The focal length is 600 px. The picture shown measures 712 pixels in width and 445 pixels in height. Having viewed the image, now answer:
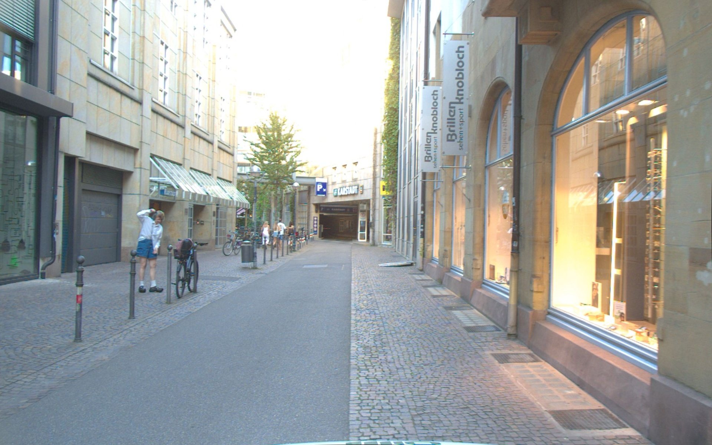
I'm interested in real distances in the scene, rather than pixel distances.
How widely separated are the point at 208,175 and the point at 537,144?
1009 inches

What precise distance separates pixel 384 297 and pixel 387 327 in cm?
367

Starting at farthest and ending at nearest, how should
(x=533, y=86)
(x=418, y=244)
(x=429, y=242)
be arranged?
1. (x=418, y=244)
2. (x=429, y=242)
3. (x=533, y=86)

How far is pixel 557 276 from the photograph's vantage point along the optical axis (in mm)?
7299

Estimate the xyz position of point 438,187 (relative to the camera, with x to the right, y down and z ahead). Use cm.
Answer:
(242, -94, 1891)

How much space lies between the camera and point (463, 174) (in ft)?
46.6

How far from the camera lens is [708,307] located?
3764 millimetres

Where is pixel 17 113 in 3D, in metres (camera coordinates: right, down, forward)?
(-8.14, -2.38, 14.15)

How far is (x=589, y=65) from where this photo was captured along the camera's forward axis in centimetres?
732

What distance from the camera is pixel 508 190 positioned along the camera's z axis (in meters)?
11.3

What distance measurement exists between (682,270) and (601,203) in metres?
3.45

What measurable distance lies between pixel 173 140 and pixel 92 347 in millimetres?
18703

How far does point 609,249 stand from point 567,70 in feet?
7.29

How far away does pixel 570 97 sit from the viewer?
24.1ft

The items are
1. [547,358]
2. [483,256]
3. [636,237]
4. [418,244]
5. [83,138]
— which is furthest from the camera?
[418,244]

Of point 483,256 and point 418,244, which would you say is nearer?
point 483,256

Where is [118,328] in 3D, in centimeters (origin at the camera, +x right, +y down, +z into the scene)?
(-358, 154, 879)

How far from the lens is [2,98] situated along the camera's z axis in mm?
12359

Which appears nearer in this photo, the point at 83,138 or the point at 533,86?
the point at 533,86

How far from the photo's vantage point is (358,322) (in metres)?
9.27

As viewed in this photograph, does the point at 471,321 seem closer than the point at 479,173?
Yes

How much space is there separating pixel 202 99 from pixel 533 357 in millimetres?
26466

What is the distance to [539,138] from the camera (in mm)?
7436
